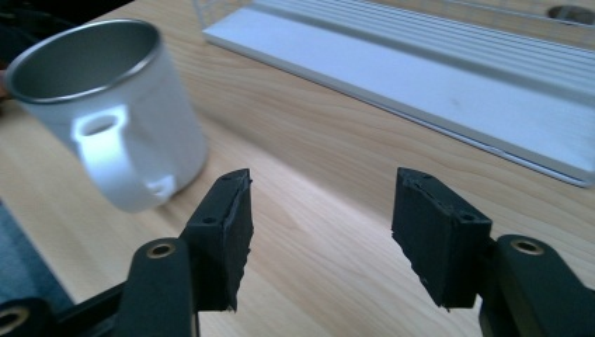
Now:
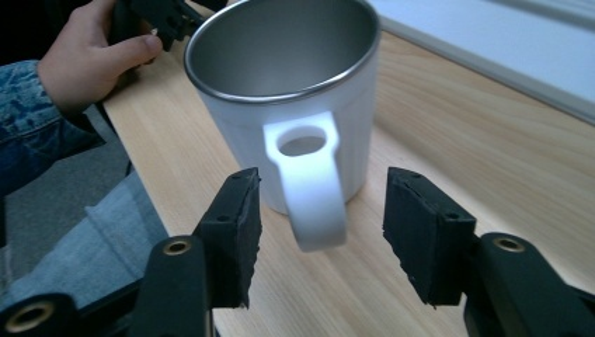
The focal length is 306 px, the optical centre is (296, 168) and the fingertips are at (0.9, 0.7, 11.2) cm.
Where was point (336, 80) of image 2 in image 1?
[122, 79]
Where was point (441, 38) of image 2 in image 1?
[268, 53]
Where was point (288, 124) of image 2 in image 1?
[91, 116]
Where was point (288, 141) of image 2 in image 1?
[93, 128]
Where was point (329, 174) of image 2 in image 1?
[117, 145]
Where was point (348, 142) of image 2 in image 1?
[165, 133]
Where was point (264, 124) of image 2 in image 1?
[73, 118]
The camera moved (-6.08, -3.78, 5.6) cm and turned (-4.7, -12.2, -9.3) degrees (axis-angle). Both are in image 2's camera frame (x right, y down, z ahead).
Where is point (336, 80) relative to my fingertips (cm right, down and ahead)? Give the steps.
In image 1: (122, 79)
Lens distortion: small
With the camera's turn undone = (122, 79) rotated by (4.7, 12.2, 9.3) degrees = (213, 39)
Disparity in x = 213 - 336 = -123 px
Pixels from centre = 213 - 296 = -83 px
Depth = (focal length × move right - pixels from centre × move ahead) / disparity = (306 × (-6.08) - (-83) × 5.6) / (-123) = (-1860.48 - (-464.8)) / (-123) = -1395.68 / (-123) = 11.3 cm
Right of the camera = (x - centre x) × depth / focal length = (336 - 296) × 11.3 / 306 = 1.5 cm
Down from the camera = (y - centre y) × depth / focal length = (80 - 168) × 11.3 / 306 = -3.2 cm
Offset = (right, down, depth) - fingertips = (1.5, -3.2, 11.3) - (0.9, 0.7, 11.2) = (0.6, -3.9, 0.1) cm
Is that point where the fingertips would close? no
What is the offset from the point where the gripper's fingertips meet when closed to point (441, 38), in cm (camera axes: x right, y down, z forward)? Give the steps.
In image 1: (268, 53)
Lens distortion: small
With the camera's turn undone = (268, 53) rotated by (4.7, 12.2, 9.3) degrees = (355, 24)
Disparity in x = 355 - 441 = -86 px
Pixels from centre = 355 - 296 = 59 px
Depth = (focal length × move right - pixels from centre × move ahead) / disparity = (306 × (-6.08) - 59 × 5.6) / (-86) = (-1860.48 - 330.4) / (-86) = -2190.88 / (-86) = 25.5 cm
Right of the camera = (x - centre x) × depth / focal length = (441 - 296) × 25.5 / 306 = 12.1 cm
Down from the camera = (y - centre y) × depth / focal length = (38 - 168) × 25.5 / 306 = -10.8 cm
Offset = (right, down, depth) - fingertips = (12.1, -10.8, 25.5) - (0.9, 0.7, 11.2) = (11.2, -11.5, 14.3) cm
Is that point where the fingertips would close? no
